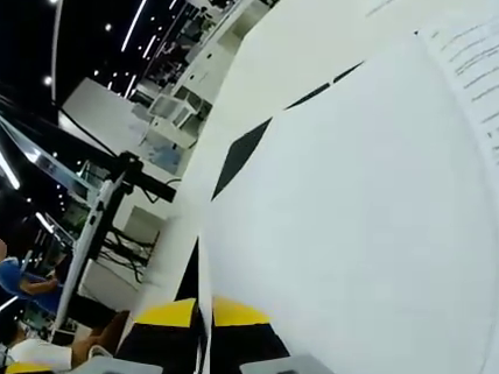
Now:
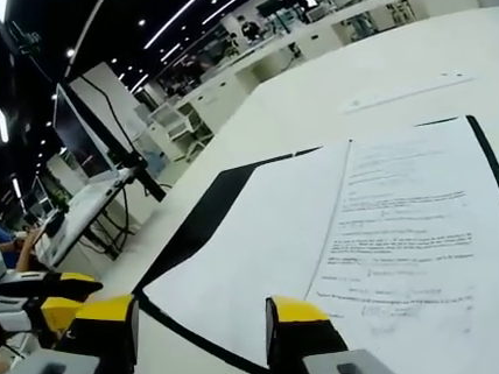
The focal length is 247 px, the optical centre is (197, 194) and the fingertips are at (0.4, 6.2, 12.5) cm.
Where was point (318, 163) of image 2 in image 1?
[382, 73]
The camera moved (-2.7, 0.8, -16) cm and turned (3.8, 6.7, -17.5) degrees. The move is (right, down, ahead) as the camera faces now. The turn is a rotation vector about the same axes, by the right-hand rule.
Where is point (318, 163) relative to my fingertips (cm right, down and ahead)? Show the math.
Same point in image 1: (382, 73)
Lens distortion: too large to triangulate
Depth ≈ 31.1 cm
Right of the camera ≈ 16.8 cm
Down from the camera ≈ -4.2 cm
Offset = (right, down, depth) − fingertips = (16.8, -4.2, 31.1) − (0.4, 6.2, 12.5) = (16.4, -10.4, 18.6) cm
Would the fingertips close on that exact spot? no
